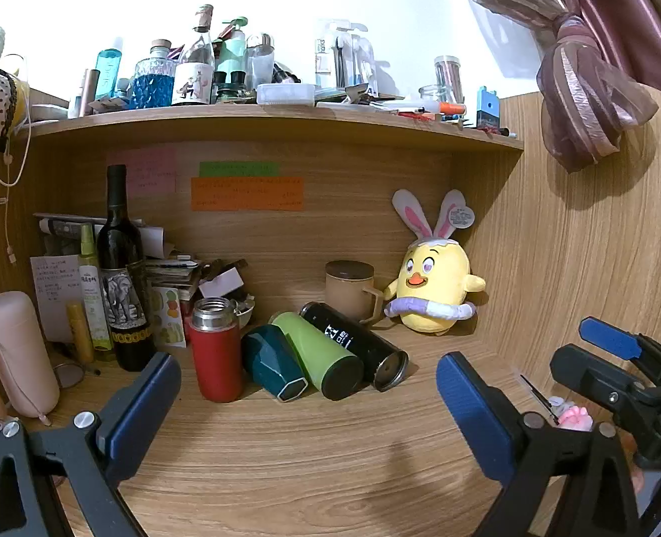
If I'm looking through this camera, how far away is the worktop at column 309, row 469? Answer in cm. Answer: 26.3 cm from the camera.
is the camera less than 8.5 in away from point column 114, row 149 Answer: No.
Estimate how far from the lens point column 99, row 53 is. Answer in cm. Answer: That's 29.2 cm.
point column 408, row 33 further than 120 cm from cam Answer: No.
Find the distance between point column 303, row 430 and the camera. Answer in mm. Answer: I'd estimate 321 mm.
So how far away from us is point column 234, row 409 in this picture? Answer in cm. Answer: Point column 234, row 409 sits about 34.0 cm away.
